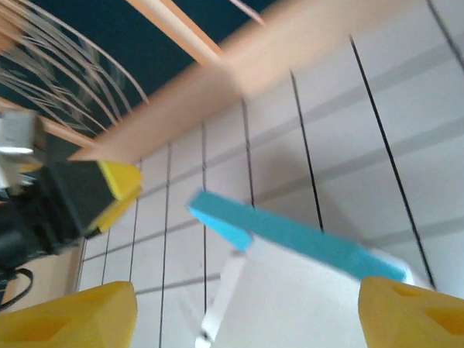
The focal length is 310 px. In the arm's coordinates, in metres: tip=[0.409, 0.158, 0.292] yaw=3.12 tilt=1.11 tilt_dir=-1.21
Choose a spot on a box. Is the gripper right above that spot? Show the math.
Box: at (317, 304)
Where the gripper would land: (425, 332)
Offset right in the picture ≈ -0.104 m
Offset up in the picture ≈ 0.036 m
Picture right, in the arm's axes = (cos(yaw), sin(yaw)) = (cos(3.12), sin(3.12)) = (-1.000, 0.022)
Picture up, in the arm's axes = (-sin(yaw), cos(yaw)) = (-0.022, -1.000)
Move = offset right * picture right + offset up * picture up = -0.104 * (-1.000, 0.022) + 0.036 * (-0.022, -1.000) = (0.103, -0.038) m
Goal = tip + move = (0.409, 0.158) + (0.103, -0.038) = (0.512, 0.120) m
Length of the move = sqrt(0.103^2 + (-0.038)^2) = 0.110 m
Lined up (within 0.02 m)? 0.110 >= 0.02, so no
